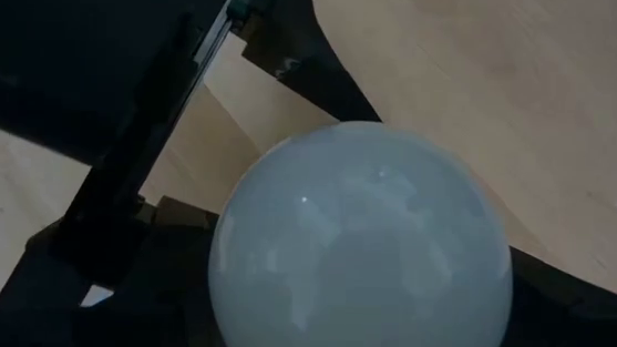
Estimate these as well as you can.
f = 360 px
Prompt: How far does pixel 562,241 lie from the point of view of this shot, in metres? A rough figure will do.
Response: About 0.19 metres.

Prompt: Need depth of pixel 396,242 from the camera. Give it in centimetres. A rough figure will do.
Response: About 6 centimetres.

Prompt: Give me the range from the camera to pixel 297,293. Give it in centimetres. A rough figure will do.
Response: About 6 centimetres.

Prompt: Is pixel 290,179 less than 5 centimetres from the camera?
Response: No.

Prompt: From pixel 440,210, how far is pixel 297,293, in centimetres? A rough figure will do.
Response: About 3 centimetres.

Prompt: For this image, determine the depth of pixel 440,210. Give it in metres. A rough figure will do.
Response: About 0.06 metres.

